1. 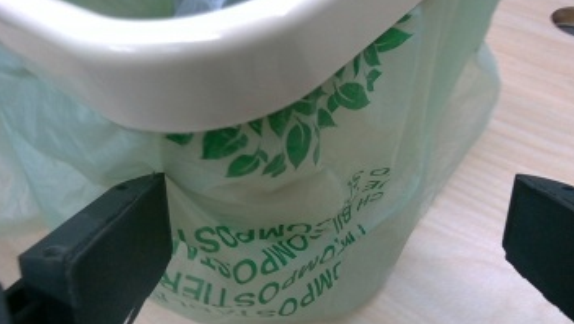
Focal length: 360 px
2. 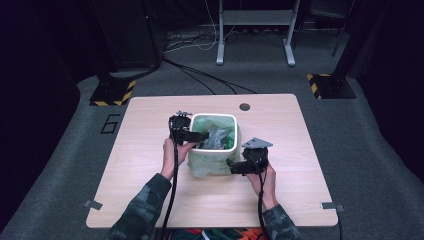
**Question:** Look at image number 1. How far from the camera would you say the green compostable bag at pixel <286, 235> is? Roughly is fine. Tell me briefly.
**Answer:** Depth: 10 centimetres.

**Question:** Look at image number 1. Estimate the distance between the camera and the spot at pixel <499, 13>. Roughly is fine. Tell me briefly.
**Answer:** Around 30 centimetres.

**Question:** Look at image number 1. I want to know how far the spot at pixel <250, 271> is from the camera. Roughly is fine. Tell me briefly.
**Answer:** Estimated at 10 centimetres.

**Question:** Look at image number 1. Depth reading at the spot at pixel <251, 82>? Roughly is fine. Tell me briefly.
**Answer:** Roughly 6 centimetres.

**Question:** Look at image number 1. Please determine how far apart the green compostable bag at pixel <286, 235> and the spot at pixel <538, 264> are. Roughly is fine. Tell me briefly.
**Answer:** The distance is about 6 centimetres.

